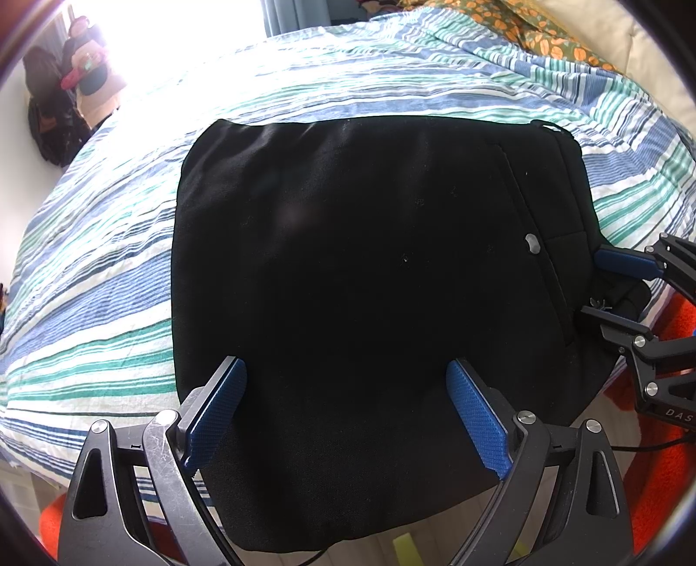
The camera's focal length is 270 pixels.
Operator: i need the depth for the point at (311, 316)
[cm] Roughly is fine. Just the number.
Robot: 13
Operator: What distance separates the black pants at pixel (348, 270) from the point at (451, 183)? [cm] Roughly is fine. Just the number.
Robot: 9
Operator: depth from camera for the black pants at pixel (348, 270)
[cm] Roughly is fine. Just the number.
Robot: 14
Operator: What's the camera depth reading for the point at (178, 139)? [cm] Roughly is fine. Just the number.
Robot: 33
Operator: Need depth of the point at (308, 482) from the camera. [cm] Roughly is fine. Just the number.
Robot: 10
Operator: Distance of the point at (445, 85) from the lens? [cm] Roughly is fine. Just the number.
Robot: 36
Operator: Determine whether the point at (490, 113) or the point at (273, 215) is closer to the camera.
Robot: point at (273, 215)
